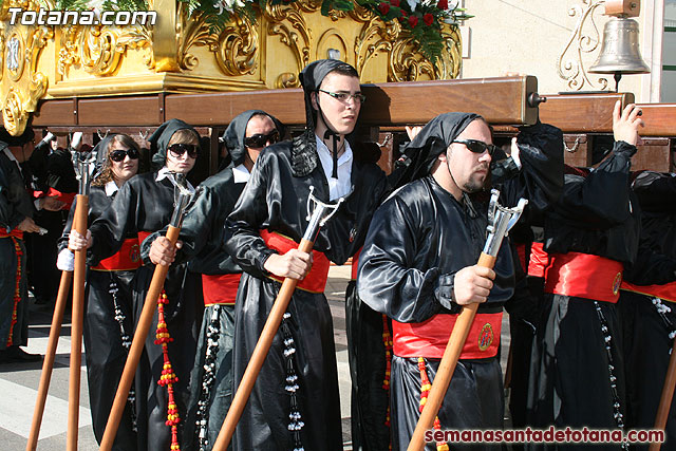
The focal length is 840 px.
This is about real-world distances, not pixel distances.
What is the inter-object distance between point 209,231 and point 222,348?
1.78ft

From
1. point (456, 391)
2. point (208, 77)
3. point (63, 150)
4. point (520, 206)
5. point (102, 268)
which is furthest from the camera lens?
point (63, 150)

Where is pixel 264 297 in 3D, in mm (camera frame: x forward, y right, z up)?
(3379, -295, -289)

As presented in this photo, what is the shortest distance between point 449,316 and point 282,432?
0.87 meters

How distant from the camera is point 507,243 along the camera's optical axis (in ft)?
9.82

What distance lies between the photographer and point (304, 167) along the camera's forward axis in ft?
11.1

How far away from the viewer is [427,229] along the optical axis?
2.90m

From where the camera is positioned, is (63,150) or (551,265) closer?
(551,265)

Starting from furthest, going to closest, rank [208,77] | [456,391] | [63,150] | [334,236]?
[63,150] > [208,77] > [334,236] > [456,391]

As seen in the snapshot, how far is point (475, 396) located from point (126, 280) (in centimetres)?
241

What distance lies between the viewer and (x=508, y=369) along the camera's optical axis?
16.6ft

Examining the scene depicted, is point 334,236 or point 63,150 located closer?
point 334,236

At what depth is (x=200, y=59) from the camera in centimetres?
555

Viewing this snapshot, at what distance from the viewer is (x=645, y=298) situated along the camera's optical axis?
4.18 m

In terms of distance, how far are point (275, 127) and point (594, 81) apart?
30.9 ft

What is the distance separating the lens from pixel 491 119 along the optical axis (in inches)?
128

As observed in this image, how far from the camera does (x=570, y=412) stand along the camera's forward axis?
375cm

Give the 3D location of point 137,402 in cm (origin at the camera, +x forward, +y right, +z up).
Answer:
(430, -102, -91)

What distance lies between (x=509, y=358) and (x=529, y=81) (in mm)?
2283

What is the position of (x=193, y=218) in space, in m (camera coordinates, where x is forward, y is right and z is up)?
(3.88, -0.66, 0.03)

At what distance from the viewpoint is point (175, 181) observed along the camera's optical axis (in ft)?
11.2

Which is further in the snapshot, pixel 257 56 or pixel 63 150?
pixel 63 150

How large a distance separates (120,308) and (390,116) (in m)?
1.87
